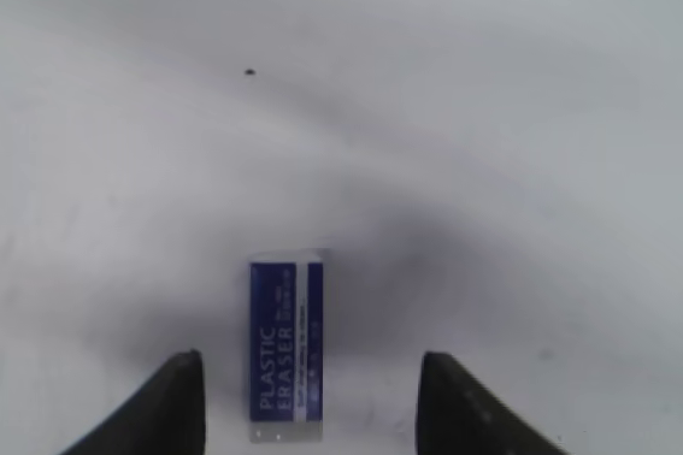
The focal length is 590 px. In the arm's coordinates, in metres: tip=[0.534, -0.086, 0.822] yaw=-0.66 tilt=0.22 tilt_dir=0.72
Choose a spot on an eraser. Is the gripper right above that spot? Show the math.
Eraser: pixel (288, 343)
Where the gripper would land: (302, 351)
Gap right in the image ≈ -0.003 m
Gap up in the image ≈ 0.003 m
Image right, in the arm's axes = (cos(yaw), sin(yaw)) = (cos(-0.66), sin(-0.66)) = (0.790, -0.613)
Image up, in the arm's axes = (-sin(yaw), cos(yaw)) = (0.613, 0.790)
Move = gap right × image right + gap up × image up = -0.003 × (0.790, -0.613) + 0.003 × (0.613, 0.790) = (-0.001, 0.004) m
New position = tip + move = (0.534, -0.086) + (-0.001, 0.004) = (0.533, -0.082) m
Length of the move = √((-0.001)² + 0.004²) = 0.004 m
Lined up (within 0.02 m)? 0.004 < 0.02, so yes
